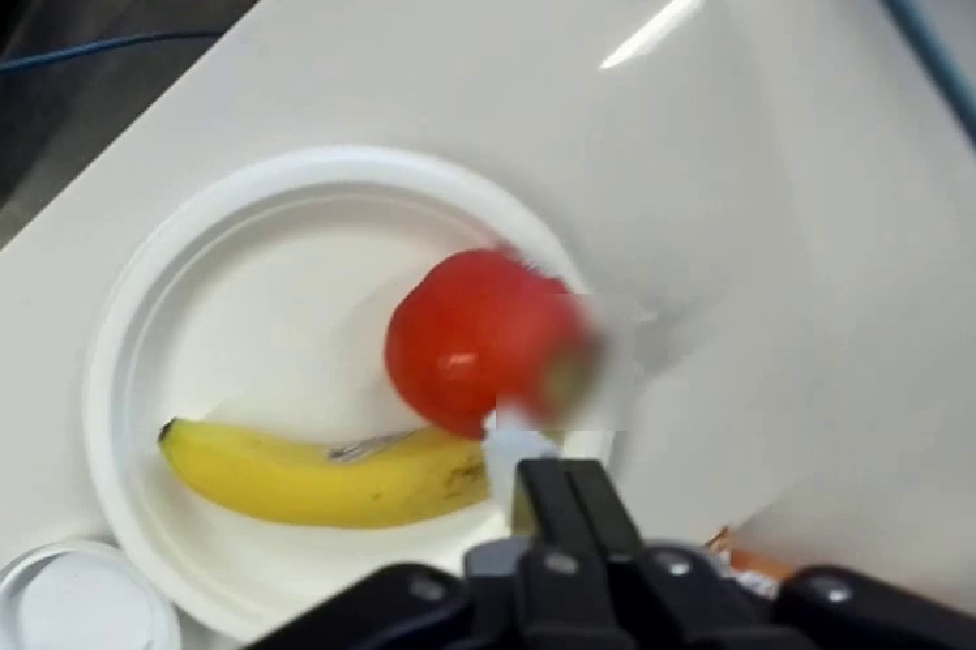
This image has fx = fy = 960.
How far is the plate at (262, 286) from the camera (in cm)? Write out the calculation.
Actual size ~ 22.3 cm
Edges: (233, 636), (395, 150)
Size in pixels = sqrt((395 - 233)**2 + (636 - 150)**2) = 512 px
Depth = focal length * actual size / size in pixels = 960 * 22.3 / 512 = 41.8 cm
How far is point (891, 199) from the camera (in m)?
0.409
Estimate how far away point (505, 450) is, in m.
0.216
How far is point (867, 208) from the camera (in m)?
0.410
